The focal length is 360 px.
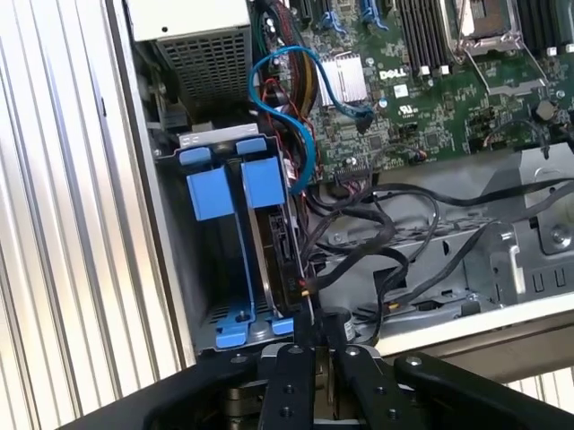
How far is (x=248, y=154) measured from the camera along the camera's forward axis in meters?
0.20

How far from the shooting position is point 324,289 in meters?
0.26

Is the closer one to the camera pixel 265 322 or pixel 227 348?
pixel 227 348

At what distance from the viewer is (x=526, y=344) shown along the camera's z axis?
0.669ft

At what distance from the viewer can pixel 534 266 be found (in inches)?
11.01

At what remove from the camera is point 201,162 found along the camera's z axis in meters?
0.20

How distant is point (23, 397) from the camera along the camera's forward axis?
12.70 inches

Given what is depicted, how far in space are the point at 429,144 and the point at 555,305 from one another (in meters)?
0.20

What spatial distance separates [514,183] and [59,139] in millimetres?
403

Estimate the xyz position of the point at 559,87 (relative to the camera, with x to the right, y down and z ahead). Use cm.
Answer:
(28.6, -13.9, 36.9)

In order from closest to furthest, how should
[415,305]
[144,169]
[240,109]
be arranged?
[144,169]
[415,305]
[240,109]

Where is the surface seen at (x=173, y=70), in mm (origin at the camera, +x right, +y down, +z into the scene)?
(-72, -95, 224)

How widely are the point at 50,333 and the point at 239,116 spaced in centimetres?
26.7

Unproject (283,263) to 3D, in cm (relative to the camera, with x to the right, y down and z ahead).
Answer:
(-0.1, 2.6, 20.7)

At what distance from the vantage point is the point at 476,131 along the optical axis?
36.2 centimetres

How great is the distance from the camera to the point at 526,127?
36.5 cm

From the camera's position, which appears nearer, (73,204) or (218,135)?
(218,135)

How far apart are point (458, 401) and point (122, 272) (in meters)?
0.32

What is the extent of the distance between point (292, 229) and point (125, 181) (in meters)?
0.21

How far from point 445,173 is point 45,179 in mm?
394

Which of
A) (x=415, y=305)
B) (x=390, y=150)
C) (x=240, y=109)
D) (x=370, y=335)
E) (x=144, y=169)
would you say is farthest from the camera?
(x=390, y=150)

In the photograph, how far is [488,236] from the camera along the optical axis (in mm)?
237

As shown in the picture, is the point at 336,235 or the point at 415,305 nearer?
the point at 415,305
